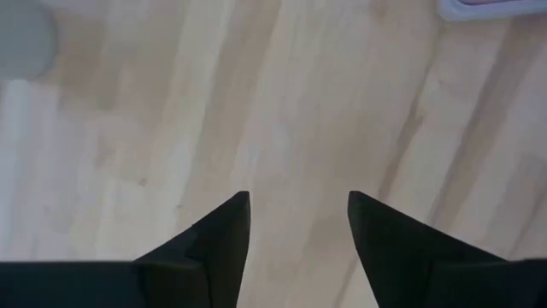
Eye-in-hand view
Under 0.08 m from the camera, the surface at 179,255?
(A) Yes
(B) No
A
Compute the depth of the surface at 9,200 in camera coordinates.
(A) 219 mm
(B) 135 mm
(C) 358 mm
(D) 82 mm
C
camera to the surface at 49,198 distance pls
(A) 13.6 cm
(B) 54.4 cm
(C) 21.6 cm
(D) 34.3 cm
D
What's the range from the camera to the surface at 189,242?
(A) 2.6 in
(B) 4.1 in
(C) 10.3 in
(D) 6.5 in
A
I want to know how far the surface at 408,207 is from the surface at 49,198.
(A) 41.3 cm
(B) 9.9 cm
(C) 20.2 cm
A
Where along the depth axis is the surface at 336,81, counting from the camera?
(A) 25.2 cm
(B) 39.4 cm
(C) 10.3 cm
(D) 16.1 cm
A
